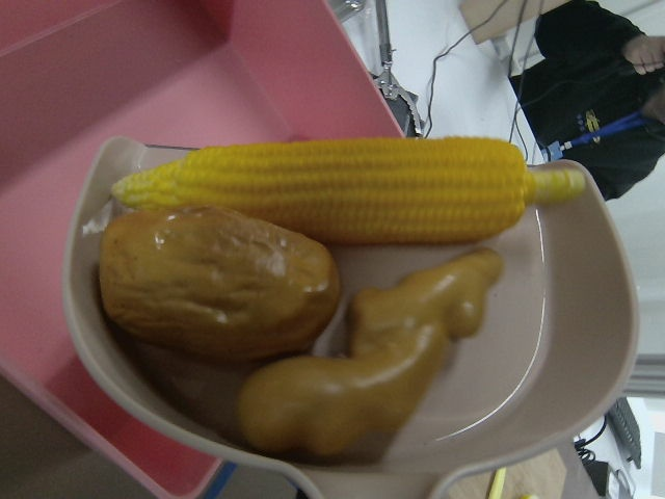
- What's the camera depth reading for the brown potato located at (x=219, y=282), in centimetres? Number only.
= 15.1
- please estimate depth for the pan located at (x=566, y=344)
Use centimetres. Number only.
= 21.1
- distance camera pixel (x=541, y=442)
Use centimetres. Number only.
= 17.2
